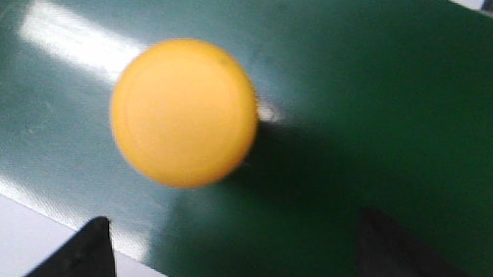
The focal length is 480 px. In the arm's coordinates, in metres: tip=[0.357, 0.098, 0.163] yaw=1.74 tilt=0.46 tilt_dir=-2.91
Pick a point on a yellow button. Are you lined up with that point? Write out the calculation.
Yellow button: pixel (183, 105)
Going straight down, the gripper lands at: (249, 217)
Error right in the image ≈ -0.013 m
Error up in the image ≈ 0.034 m
Image right, in the arm's axes = (cos(yaw), sin(yaw)) = (cos(1.74), sin(1.74)) = (-0.168, 0.986)
Image up, in the arm's axes = (-sin(yaw), cos(yaw)) = (-0.986, -0.168)
Move = error right · image right + error up · image up = -0.013 · (-0.168, 0.986) + 0.034 · (-0.986, -0.168) = (-0.031, -0.019) m
Target = tip + move = (0.357, 0.098) + (-0.031, -0.019) = (0.326, 0.079) m
Distance to move = √((-0.031)² + (-0.019)²) = 0.036 m
Lined up (within 0.02 m)? 0.036 ≥ 0.02, so no
